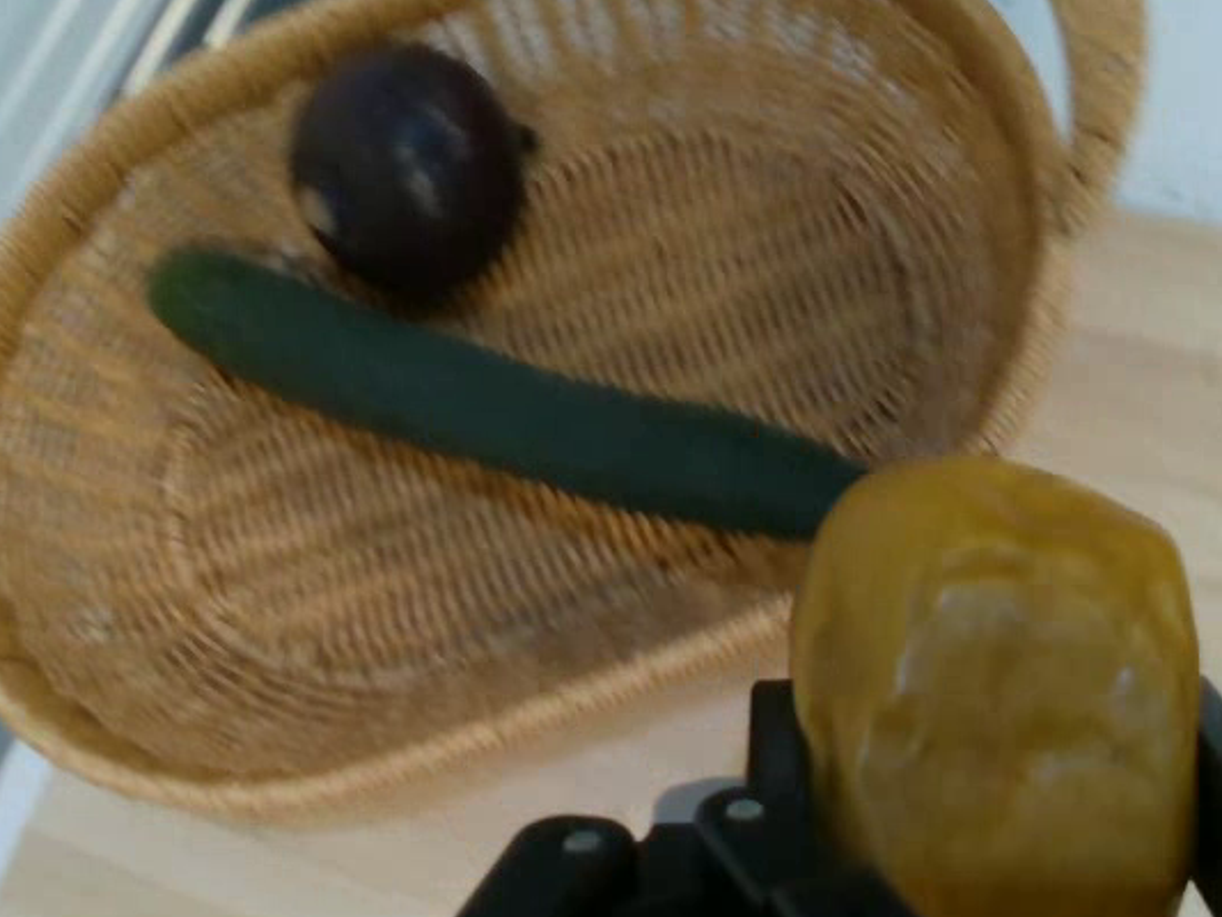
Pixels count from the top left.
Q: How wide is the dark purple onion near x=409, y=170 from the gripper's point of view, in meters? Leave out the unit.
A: 0.075
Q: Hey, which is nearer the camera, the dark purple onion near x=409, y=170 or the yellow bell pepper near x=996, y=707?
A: yellow bell pepper
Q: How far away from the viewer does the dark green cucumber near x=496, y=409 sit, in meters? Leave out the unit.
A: 0.413
